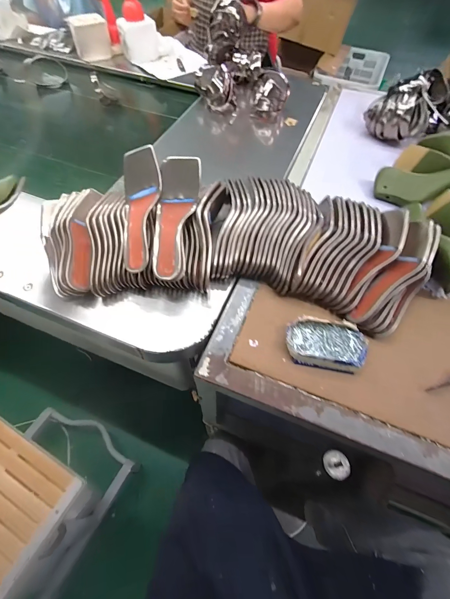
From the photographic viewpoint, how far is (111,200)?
1.903ft

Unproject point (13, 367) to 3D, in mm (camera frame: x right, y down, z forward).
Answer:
(-908, 292, 1241)

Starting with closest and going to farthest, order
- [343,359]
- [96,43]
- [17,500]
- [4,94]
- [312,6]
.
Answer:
[343,359] → [17,500] → [96,43] → [4,94] → [312,6]

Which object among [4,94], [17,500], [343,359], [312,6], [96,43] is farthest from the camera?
[312,6]

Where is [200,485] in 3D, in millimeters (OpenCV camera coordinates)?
(-51, 383, 595)

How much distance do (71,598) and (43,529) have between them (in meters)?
0.38

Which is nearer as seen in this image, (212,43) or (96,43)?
(212,43)

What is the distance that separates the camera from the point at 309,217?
0.57 meters

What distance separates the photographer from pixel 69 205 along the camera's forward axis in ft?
1.92

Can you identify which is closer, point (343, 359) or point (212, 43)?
point (343, 359)

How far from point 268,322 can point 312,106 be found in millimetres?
849

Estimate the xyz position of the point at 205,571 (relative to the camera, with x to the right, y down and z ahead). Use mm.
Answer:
(-32, 443, 470)

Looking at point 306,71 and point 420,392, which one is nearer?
point 420,392

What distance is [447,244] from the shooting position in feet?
1.84

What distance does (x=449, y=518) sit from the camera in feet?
2.37

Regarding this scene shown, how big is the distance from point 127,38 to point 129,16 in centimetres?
6.4

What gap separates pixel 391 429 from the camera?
0.44 meters

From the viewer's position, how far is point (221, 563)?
473 millimetres

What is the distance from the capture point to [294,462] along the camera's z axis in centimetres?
80.8

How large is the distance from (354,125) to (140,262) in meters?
0.82

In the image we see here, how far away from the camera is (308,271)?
0.53 m

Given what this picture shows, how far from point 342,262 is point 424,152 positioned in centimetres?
40.5

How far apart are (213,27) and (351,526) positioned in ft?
4.36
